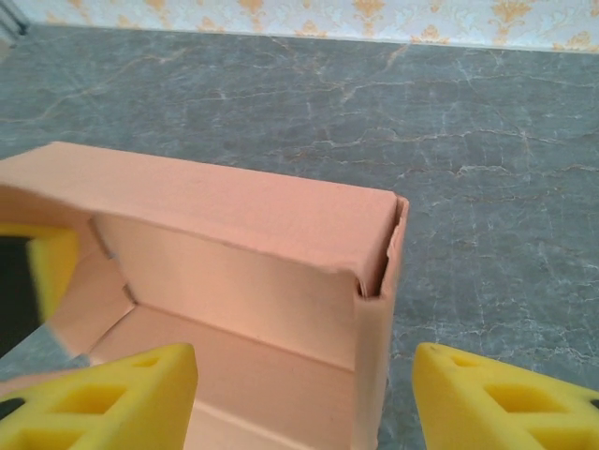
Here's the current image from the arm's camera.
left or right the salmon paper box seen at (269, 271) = left
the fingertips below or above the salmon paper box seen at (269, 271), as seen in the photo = below
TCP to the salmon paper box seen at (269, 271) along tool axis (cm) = 5.7
